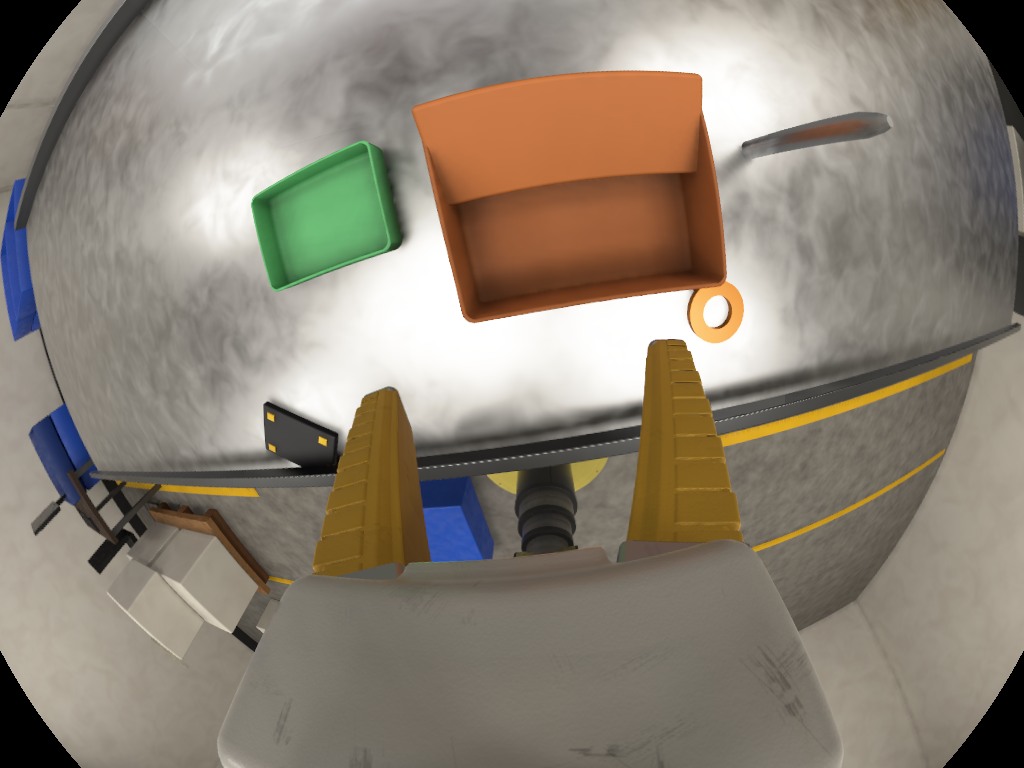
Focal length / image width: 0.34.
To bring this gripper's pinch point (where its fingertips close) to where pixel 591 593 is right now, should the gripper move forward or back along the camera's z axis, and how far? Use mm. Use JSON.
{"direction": "back", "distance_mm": 128}

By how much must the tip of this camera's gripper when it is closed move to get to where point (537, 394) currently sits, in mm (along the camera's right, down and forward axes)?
(21, 9, 200)

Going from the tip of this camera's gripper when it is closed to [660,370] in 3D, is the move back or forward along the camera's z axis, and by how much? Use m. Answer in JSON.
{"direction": "back", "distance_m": 0.046}

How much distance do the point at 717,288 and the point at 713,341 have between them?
5.7 centimetres

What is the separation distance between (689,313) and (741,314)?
2.55 inches

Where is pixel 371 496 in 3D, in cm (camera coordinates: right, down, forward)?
(-3.9, 3.1, 8.7)

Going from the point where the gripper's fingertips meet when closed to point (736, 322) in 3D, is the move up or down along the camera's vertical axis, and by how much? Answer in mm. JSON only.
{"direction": "up", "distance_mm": 68}

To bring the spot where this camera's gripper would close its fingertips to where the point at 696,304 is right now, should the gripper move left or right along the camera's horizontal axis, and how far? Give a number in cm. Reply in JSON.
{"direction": "right", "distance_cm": 17.9}

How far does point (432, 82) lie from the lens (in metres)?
0.24

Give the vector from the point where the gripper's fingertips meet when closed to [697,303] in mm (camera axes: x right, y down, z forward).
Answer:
(181, -83, 140)

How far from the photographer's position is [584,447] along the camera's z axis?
0.34 metres

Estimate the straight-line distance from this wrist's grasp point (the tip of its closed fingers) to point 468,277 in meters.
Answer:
0.16

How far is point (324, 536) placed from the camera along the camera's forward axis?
74 mm

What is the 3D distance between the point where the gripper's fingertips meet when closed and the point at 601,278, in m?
0.19

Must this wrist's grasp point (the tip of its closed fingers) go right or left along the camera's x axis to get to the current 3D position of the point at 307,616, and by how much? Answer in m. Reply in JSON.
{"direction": "left", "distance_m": 0.039}

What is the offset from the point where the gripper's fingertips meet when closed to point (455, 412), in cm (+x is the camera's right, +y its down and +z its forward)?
(-6.8, 2.9, 21.4)

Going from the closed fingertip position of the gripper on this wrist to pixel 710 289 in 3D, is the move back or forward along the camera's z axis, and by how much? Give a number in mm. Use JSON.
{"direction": "forward", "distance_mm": 133}

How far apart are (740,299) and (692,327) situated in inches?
2.56

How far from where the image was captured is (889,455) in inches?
54.92

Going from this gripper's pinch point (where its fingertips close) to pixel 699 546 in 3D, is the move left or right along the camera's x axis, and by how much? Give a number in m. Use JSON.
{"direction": "right", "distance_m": 0.023}
